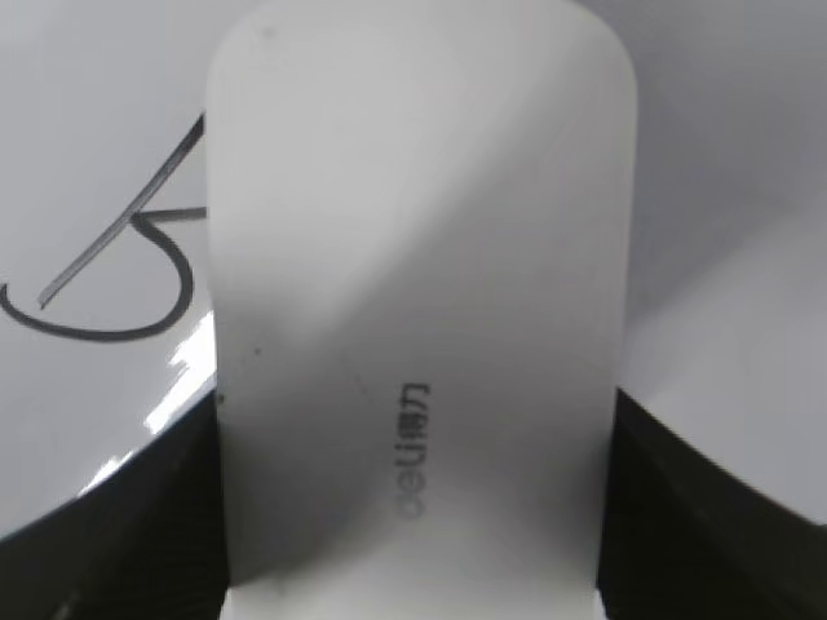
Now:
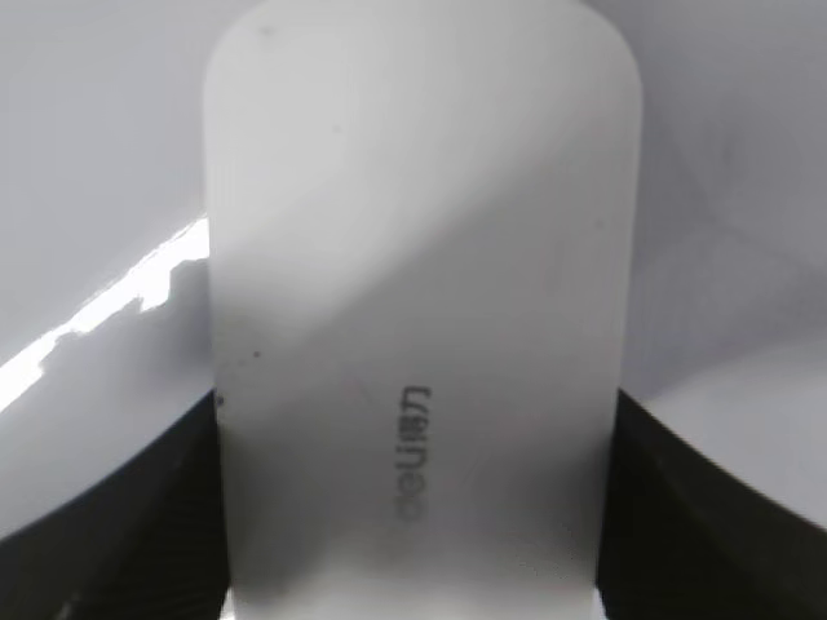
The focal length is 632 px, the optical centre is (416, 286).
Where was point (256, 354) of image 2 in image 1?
moved
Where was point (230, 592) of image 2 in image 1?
moved
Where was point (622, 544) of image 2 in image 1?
on the gripper
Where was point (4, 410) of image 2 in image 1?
out of view
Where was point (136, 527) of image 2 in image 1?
on the gripper
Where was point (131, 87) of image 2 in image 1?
out of view
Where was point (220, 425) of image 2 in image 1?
on the gripper
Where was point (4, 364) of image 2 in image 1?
out of view
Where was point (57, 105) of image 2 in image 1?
out of view
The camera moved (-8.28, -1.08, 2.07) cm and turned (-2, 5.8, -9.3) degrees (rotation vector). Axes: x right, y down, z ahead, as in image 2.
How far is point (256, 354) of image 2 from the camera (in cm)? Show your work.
In image 1: it moved, so can't triangulate
Depth by eye ≈ 9.3 cm
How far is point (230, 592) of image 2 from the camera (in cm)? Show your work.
In image 1: it moved, so can't triangulate
Depth by eye ≈ 10.4 cm
